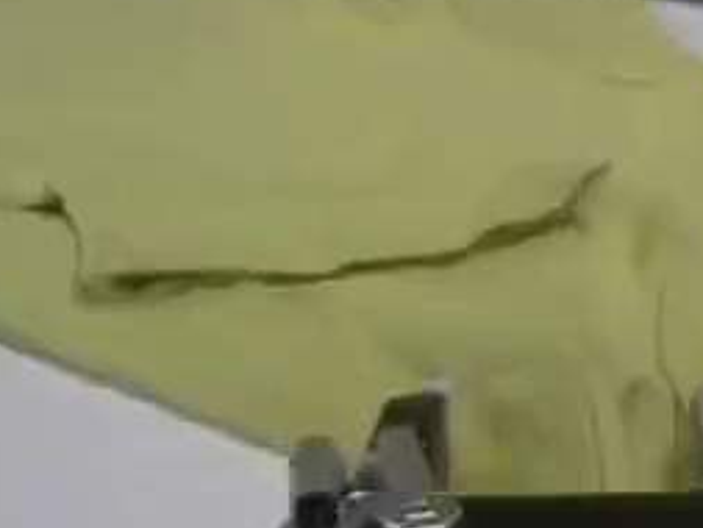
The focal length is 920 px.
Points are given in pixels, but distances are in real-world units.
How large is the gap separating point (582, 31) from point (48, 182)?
0.910 feet

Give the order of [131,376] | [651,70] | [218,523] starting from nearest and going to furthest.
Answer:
[218,523], [131,376], [651,70]

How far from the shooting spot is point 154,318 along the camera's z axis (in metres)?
0.289

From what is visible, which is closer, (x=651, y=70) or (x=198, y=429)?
(x=198, y=429)

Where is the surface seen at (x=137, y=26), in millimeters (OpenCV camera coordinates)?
(-106, -122, 503)

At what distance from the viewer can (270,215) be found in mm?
332

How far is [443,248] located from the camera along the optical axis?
0.308 meters

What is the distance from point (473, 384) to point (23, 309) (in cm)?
13.4

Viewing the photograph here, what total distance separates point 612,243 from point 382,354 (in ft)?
0.310

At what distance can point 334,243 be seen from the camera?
31.5 centimetres

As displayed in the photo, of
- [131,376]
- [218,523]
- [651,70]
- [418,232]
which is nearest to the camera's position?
[218,523]

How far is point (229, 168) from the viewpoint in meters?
0.367

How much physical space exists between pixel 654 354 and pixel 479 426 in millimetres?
58

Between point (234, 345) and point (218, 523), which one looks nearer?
point (218, 523)

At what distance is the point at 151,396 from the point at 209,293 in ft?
0.148

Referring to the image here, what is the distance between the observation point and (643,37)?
1.540 ft

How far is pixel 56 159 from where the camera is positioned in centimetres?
37.4

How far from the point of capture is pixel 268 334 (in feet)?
0.912

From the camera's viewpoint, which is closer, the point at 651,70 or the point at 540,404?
the point at 540,404

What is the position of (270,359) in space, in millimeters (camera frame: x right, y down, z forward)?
(-21, 26, 269)

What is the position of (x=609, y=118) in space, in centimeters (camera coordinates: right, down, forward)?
(11.4, -6.4, 39.2)

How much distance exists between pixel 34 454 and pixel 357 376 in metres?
0.079

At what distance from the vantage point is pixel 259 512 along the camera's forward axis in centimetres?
22.3
